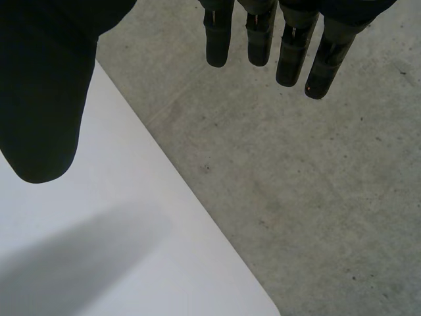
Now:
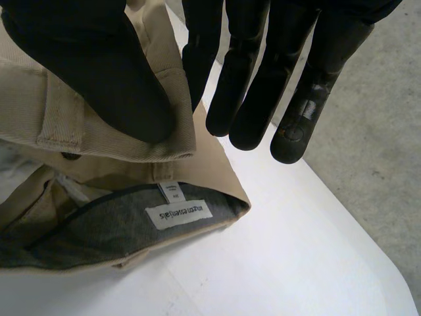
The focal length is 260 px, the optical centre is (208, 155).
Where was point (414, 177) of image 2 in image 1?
[290, 228]
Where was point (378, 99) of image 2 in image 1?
[262, 159]
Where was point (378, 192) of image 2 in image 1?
[264, 240]
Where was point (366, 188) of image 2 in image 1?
[254, 236]
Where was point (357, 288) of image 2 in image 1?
out of view
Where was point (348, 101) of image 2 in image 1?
[240, 158]
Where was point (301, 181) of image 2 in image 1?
[193, 229]
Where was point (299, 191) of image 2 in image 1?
[187, 239]
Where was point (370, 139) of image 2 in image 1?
[257, 193]
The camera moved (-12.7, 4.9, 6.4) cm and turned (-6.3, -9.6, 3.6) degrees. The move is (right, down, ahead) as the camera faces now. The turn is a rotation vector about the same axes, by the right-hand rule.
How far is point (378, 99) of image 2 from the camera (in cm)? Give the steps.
Same point in image 1: (262, 159)
Lens distortion: small
Without the rotation = (262, 159) rotated by (6.3, 9.6, -3.6) degrees = (309, 125)
Disparity in x = 309 - 378 = -69 px
Pixels from centre = 309 - 208 = 101 px
Depth = (focal length * move right - pixels from centre * move ahead) / disparity = (260 * (-12.7) - 101 * 6.4) / (-69) = (-3302 - 646.4) / (-69) = -3948.4 / (-69) = 57.2 cm
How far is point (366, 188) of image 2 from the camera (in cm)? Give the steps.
Same point in image 1: (254, 236)
Lens distortion: small
Without the rotation = (254, 236) rotated by (6.3, 9.6, -3.6) degrees = (303, 204)
Disparity in x = 303 - 366 = -63 px
Pixels from centre = 303 - 208 = 95 px
Depth = (focal length * move right - pixels from centre * move ahead) / disparity = (260 * (-12.7) - 95 * 6.4) / (-63) = (-3302 - 608) / (-63) = -3910 / (-63) = 62.1 cm
